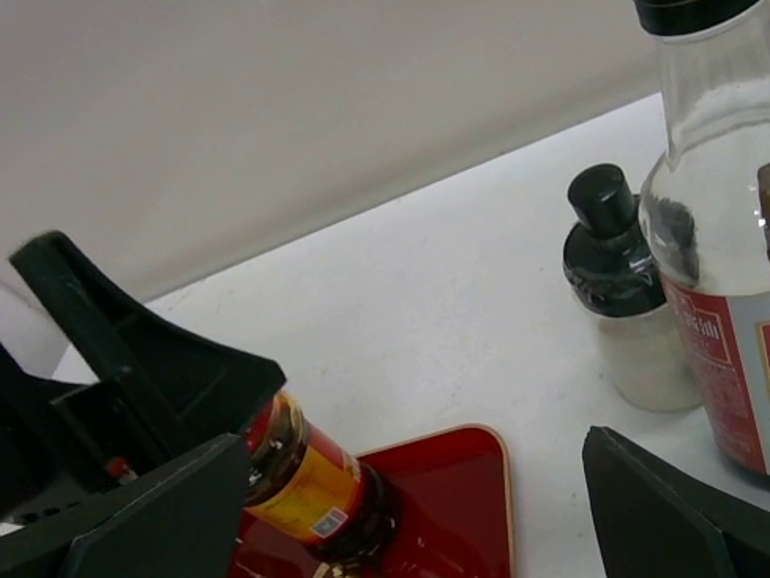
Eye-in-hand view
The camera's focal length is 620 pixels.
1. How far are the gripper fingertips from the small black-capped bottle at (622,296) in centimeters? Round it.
My estimate: 16 cm.
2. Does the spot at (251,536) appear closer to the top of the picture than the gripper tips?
No.
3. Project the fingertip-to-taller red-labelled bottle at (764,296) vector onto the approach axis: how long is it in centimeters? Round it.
Close to 5 cm.
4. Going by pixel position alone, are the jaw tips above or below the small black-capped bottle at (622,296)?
The jaw tips appear below the small black-capped bottle at (622,296) in the photo.
